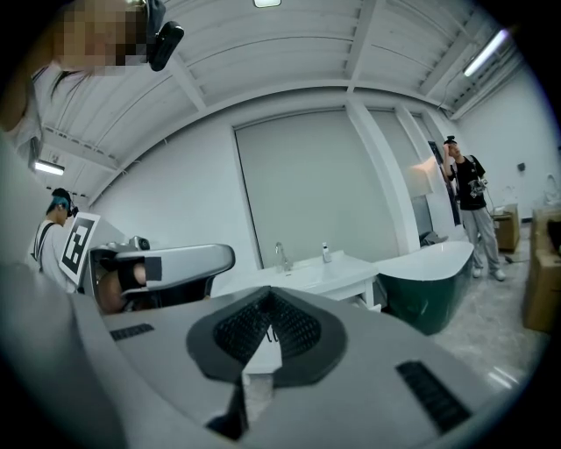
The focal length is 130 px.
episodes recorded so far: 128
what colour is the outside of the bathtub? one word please green
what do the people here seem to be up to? testing or recording with hand-held grippers
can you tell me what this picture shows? a fisheye view from a gripper in a white-walled room with a sink, a bathtub, some cardboard boxes and a few people wearing head-mounted gear.
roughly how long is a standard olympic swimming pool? 50 metres
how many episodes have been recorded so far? 128 episodes
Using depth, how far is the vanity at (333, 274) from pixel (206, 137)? approx. 1.80 m
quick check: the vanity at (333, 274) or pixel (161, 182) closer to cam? the vanity at (333, 274)
